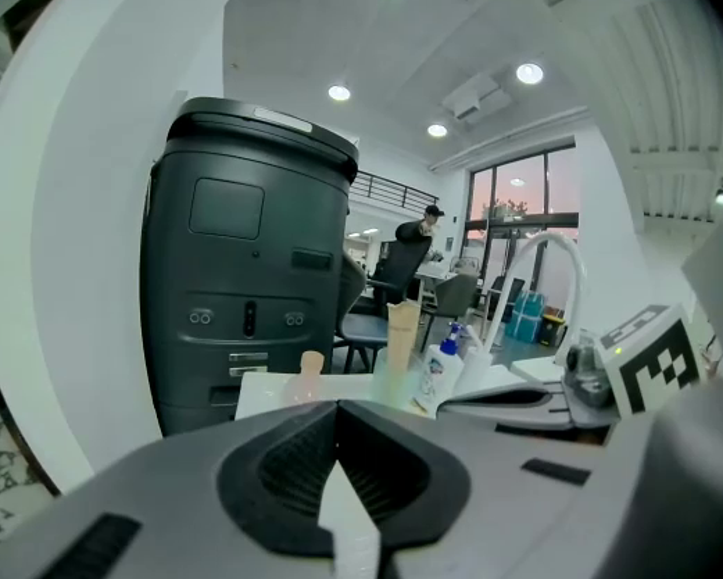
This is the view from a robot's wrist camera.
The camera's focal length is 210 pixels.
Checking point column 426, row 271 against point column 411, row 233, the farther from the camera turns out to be point column 426, row 271.
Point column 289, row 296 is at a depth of 50 centimeters.
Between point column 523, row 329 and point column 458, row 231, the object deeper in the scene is point column 458, row 231.
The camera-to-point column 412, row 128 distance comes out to 463 centimeters.
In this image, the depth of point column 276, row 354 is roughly 50 centimeters.
